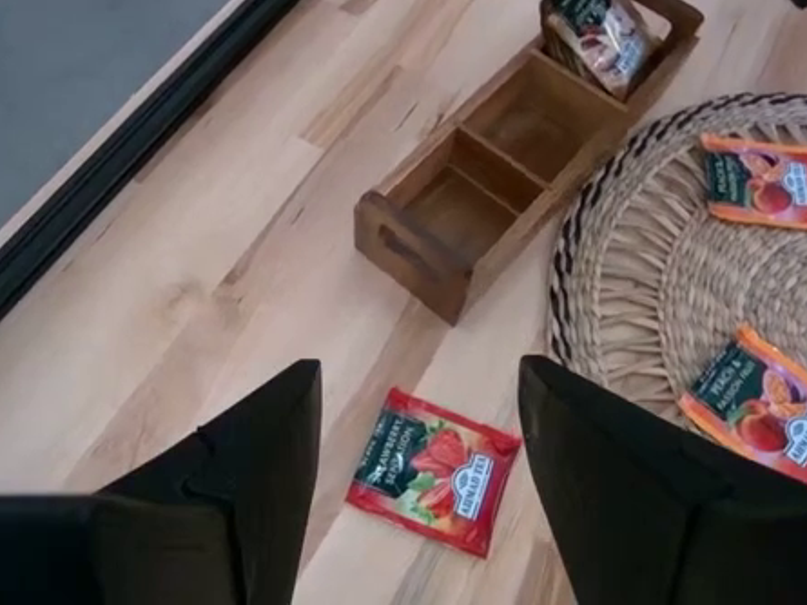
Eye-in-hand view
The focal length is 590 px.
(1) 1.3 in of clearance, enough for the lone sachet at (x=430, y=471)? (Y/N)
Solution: N
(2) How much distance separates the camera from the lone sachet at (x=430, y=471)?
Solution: 12.0 in
